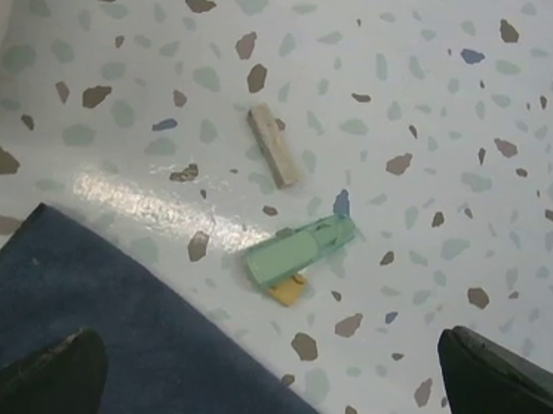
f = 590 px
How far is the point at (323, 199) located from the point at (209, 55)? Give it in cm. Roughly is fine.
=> 12 centimeters
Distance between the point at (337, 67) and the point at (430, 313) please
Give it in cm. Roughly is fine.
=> 19 centimeters
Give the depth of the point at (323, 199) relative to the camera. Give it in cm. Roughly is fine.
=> 40 centimeters
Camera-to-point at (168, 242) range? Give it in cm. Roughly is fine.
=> 37 centimeters
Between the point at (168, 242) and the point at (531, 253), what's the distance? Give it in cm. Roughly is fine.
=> 27 centimeters
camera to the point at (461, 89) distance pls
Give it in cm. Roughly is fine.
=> 44 centimeters
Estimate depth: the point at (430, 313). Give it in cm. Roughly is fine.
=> 41 centimeters
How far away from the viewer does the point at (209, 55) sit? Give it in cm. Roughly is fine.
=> 39 centimeters
